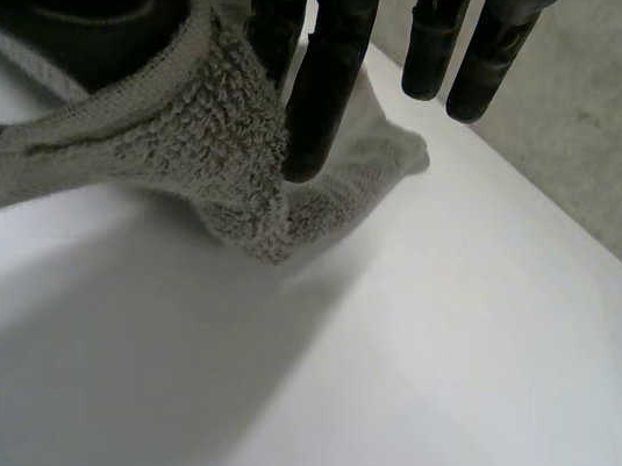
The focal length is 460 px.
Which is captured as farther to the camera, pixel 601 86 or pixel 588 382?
pixel 601 86

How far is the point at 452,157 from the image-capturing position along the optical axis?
1.725 feet

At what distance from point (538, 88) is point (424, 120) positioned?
19.0 cm

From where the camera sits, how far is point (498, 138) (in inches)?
26.44

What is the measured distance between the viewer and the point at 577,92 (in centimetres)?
61.0

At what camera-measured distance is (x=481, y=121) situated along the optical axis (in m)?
0.670

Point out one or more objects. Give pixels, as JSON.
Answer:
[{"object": "cloth", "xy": [190, 138]}]

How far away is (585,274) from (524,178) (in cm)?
20.7

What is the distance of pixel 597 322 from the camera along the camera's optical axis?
41.7cm

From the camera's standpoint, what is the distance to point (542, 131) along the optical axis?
2.115 feet

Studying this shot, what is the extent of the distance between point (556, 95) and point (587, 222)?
7.28 inches

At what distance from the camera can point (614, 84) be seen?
591 millimetres

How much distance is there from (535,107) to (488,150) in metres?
0.083

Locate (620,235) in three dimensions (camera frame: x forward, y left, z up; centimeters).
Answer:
(65.1, -42.8, -0.3)

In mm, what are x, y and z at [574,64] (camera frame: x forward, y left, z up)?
(600, -343, 220)

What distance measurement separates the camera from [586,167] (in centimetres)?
63.8
